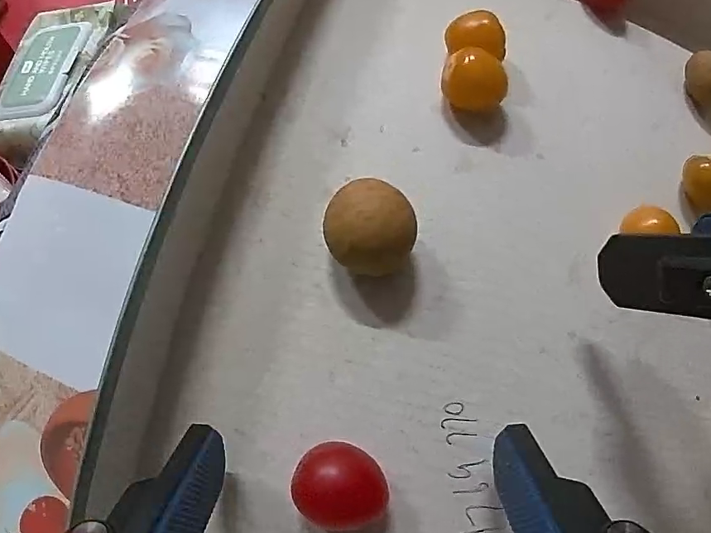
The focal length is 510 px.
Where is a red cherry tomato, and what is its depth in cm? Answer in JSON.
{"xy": [337, 487], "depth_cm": 11.4}
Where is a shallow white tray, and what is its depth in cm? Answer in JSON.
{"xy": [245, 334], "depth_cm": 14.2}
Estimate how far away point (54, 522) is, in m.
0.128
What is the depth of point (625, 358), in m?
0.145
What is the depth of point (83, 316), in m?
0.145
